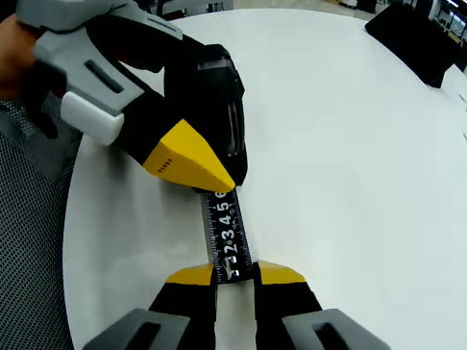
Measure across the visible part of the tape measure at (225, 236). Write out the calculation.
Real size ≈ 2.4 cm
Opposite edges: (207, 240), (244, 232)
Apparent size = √((244 − 207)² + (240 − 232)²) = 38 px
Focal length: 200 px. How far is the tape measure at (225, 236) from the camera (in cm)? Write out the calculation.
Distance = focal length × real size ÷ apparent size = 200 × 2.4 ÷ 38 = 12.6 cm
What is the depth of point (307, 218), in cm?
13.6
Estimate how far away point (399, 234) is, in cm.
12.0
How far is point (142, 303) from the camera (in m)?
0.111
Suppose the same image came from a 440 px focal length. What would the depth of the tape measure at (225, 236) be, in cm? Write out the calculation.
Distance = focal length × real size ÷ apparent size = 440 × 2.4 ÷ 38 = 27.8 cm
